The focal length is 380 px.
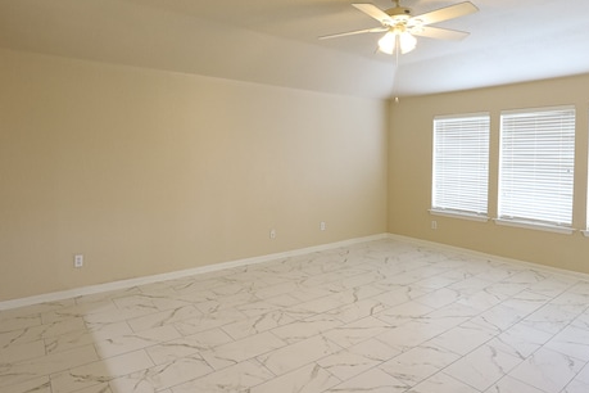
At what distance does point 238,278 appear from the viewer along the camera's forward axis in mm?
4751

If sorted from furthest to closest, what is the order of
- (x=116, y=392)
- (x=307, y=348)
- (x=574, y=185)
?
(x=574, y=185) > (x=307, y=348) > (x=116, y=392)

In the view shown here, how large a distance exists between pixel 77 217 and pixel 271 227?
241cm

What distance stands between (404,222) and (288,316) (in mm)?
3644

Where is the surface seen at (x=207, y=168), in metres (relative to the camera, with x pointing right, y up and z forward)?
(-1.10, 0.36, 4.87)

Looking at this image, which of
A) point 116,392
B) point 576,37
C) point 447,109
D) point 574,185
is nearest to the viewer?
point 116,392

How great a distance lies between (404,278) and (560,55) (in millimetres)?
3102

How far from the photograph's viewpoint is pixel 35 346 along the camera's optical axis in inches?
123

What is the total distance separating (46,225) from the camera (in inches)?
156

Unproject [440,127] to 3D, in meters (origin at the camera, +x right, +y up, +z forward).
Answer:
(2.37, 1.12, 6.01)

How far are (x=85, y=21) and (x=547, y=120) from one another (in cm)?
540

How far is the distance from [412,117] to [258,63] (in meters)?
3.01

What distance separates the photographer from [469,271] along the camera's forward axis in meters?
4.97

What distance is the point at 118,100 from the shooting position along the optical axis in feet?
13.7

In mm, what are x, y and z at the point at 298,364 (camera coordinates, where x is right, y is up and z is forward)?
(33, -1188, 2841)

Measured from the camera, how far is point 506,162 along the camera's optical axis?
17.4 ft

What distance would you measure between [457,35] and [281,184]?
319 cm

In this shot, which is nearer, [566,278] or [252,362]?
[252,362]

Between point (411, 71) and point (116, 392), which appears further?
point (411, 71)

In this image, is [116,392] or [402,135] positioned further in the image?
[402,135]

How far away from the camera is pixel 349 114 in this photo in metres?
6.17

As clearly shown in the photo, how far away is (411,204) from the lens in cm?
649

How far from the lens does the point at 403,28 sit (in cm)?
287
